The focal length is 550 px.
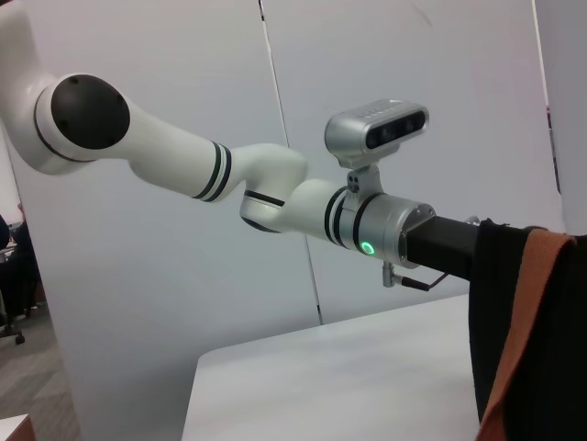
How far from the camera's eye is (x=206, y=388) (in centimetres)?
67.8

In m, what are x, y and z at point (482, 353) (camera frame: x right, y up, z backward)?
(0.116, -0.083, -0.356)

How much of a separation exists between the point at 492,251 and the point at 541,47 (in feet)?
2.053

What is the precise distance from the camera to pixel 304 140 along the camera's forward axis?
82.6cm

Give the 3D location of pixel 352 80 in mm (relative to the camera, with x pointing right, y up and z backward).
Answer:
(78, 209, -823)

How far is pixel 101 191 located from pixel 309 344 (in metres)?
0.370

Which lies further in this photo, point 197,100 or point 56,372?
point 56,372

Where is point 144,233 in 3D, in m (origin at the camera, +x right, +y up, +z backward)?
(-0.228, -0.018, -0.819)

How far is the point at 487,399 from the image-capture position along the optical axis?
0.356 metres

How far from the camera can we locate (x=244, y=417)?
582 mm

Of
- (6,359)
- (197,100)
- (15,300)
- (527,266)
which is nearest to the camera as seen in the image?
(527,266)

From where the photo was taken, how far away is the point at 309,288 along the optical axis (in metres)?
0.852

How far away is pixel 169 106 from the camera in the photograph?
80.2cm

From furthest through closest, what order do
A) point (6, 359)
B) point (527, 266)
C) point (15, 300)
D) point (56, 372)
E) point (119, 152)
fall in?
1. point (15, 300)
2. point (6, 359)
3. point (56, 372)
4. point (119, 152)
5. point (527, 266)

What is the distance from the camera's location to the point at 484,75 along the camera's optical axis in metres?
0.841

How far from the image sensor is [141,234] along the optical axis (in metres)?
0.819

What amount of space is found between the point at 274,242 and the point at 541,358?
1.863ft

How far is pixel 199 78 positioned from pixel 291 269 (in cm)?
31.1

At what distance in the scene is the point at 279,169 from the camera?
585 millimetres

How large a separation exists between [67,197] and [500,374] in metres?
0.670

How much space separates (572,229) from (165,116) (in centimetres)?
63.2

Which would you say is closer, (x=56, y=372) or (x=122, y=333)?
(x=122, y=333)

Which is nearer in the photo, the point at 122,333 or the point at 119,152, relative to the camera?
the point at 119,152
